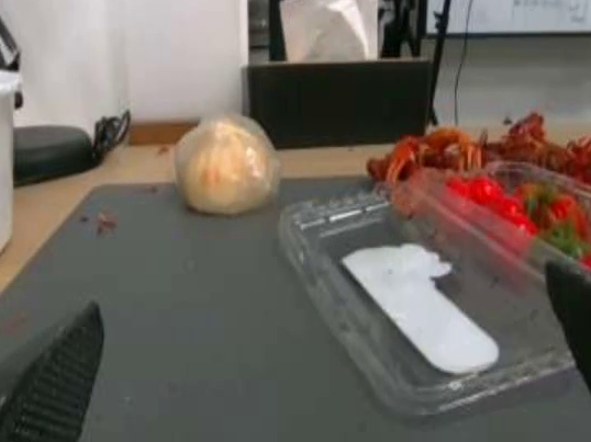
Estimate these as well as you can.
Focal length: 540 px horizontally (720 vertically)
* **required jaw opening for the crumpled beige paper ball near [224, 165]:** 8.8 cm
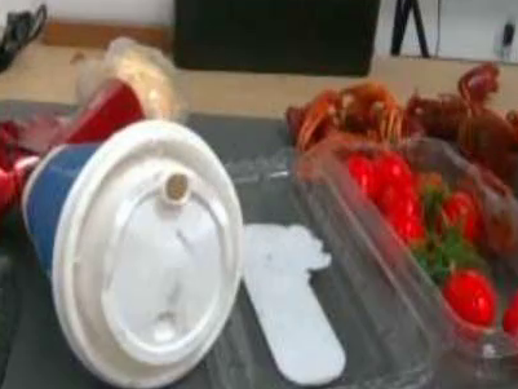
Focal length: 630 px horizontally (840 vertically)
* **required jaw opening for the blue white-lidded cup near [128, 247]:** 8.9 cm
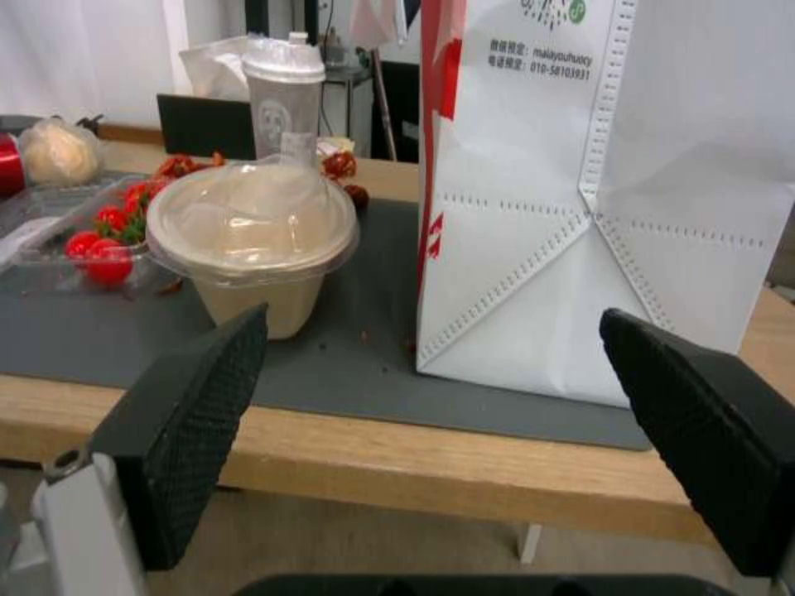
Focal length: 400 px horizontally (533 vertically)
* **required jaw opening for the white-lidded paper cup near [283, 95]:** 7.6 cm
